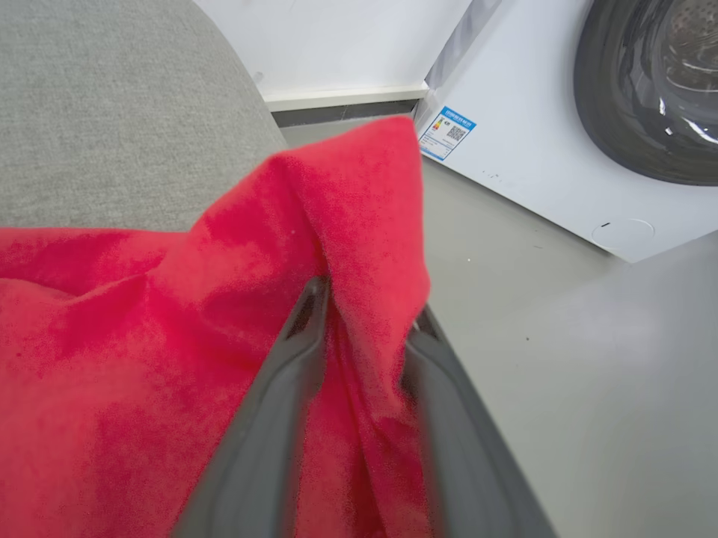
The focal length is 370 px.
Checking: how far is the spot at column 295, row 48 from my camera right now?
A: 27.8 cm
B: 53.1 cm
B
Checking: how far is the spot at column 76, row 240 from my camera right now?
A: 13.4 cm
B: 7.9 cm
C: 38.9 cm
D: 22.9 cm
A
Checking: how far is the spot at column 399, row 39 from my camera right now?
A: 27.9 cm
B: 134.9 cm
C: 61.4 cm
C
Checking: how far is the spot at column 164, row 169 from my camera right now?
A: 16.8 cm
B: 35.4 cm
A
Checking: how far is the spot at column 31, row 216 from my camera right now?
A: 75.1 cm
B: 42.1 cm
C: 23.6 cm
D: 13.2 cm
D
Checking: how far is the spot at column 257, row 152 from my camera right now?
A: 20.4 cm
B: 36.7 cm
A
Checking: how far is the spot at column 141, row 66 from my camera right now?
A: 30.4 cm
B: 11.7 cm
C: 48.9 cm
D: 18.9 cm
D
